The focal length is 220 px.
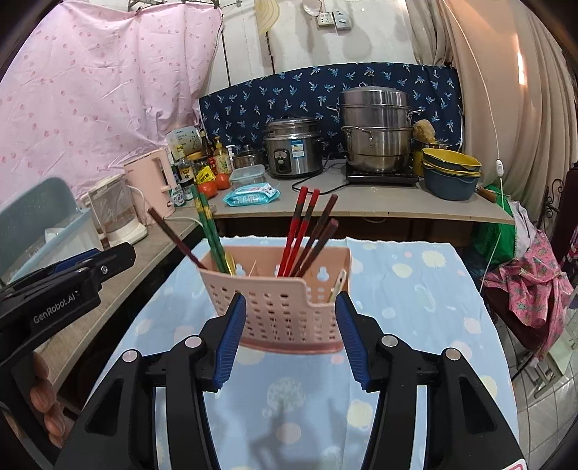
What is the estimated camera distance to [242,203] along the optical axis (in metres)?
0.751

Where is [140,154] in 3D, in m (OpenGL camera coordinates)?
(-0.668, 0.394, -0.778)

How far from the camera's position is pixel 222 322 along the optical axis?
9.0 centimetres

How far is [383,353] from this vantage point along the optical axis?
70mm

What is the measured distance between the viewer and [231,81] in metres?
1.057

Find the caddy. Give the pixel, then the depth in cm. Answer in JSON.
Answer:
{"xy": [277, 303], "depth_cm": 25.2}

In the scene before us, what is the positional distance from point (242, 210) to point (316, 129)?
49.4 cm

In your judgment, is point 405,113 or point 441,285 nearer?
point 441,285

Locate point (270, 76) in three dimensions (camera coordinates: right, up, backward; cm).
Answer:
(-10.2, 85.7, -92.2)

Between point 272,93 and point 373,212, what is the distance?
0.853 meters

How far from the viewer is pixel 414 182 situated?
71.2 centimetres

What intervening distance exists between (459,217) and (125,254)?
0.756m

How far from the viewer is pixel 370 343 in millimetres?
77

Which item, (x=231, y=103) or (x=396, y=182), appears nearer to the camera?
(x=396, y=182)

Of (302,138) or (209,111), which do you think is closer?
(302,138)

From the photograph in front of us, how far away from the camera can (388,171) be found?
0.746 metres

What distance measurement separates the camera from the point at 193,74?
0.894 meters

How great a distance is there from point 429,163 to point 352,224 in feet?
1.155
